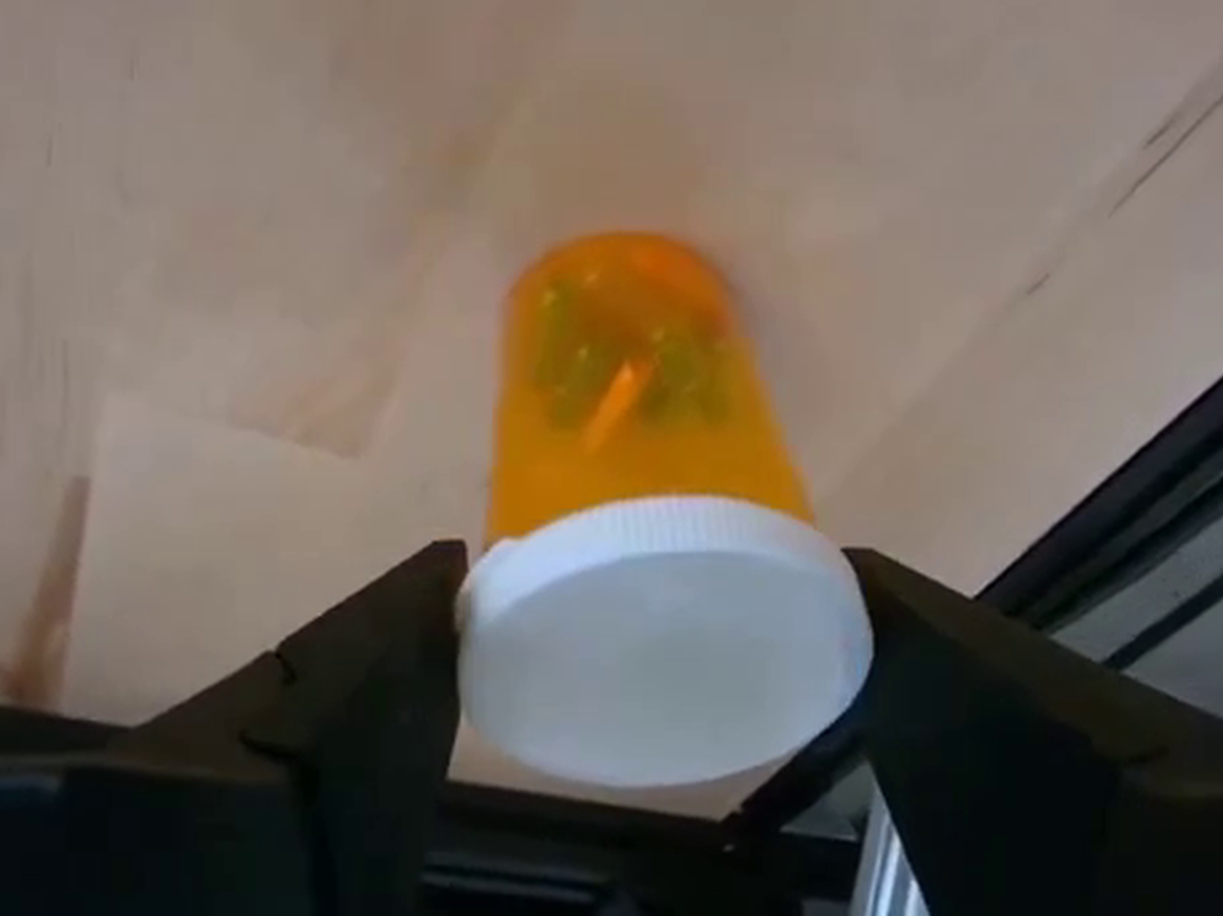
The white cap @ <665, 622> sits 8.7 cm from the camera.
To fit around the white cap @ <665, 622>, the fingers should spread 4.2 cm.
